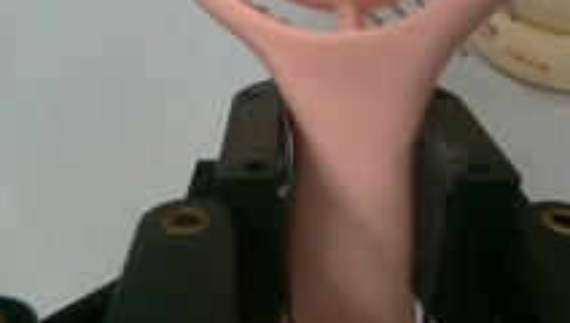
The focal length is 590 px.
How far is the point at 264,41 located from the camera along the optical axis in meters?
0.07

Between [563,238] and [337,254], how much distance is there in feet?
0.09

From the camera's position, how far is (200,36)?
0.899 ft

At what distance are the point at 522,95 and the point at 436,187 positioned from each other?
0.611ft

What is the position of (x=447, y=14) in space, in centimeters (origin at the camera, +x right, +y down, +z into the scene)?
(1.9, -1.7, 6.8)

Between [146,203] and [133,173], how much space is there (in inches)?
0.61

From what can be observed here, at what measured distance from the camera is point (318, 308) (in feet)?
0.26

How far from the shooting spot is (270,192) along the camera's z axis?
0.212 feet

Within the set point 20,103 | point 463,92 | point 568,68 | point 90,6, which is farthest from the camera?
point 90,6

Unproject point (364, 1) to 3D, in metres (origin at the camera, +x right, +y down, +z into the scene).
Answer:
(0.010, -0.020, 0.070)

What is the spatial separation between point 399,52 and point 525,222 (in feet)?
0.08

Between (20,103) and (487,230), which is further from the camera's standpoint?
(20,103)

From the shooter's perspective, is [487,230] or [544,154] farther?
[544,154]

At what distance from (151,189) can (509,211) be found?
0.19m

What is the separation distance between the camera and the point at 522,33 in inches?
8.33

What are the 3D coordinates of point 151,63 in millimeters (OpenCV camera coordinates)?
(-62, -46, 269)

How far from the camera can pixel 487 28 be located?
0.22 meters

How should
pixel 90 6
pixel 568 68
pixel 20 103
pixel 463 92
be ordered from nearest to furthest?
pixel 568 68 < pixel 463 92 < pixel 20 103 < pixel 90 6

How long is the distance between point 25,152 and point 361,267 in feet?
0.70

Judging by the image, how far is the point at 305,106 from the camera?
0.07 meters

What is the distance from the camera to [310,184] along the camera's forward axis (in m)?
0.08

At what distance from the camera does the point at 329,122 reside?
74 millimetres

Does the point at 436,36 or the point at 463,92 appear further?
the point at 463,92
